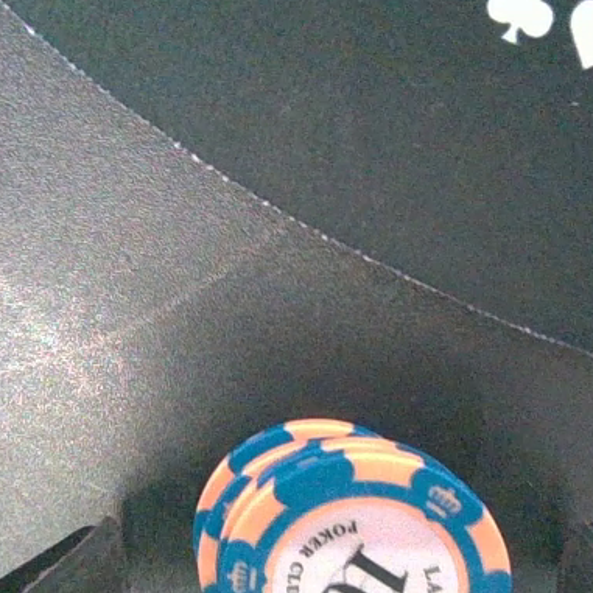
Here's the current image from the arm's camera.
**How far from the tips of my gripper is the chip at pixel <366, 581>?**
My estimate: 1.2 centimetres.

